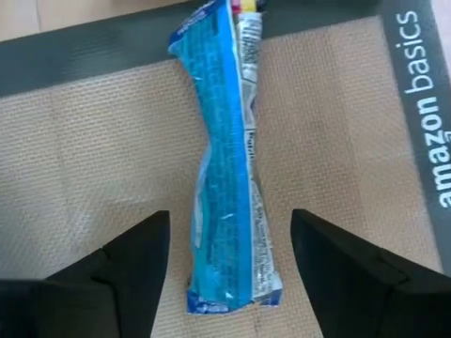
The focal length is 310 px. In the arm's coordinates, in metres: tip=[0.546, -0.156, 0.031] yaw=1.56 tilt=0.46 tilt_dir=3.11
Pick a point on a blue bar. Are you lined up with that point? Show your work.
Blue bar: at (225, 169)
Where the gripper would land: (233, 225)
Error right in the image ≈ -0.002 m
Error up in the image ≈ 0.020 m
Image right, in the arm's axes = (cos(yaw), sin(yaw)) = (cos(1.56), sin(1.56)) = (0.011, 1.000)
Image up, in the arm's axes = (-sin(yaw), cos(yaw)) = (-1.000, 0.011)
Move = error right * image right + error up * image up = -0.002 * (0.011, 1.000) + 0.020 * (-1.000, 0.011) = (-0.020, -0.002) m
New position = tip + move = (0.546, -0.156) + (-0.020, -0.002) = (0.526, -0.158) m
Distance to move = sqrt((-0.020)^2 + (-0.002)^2) = 0.02010 m
Lined up (within 0.02 m)? 0.02010 >= 0.02, so no
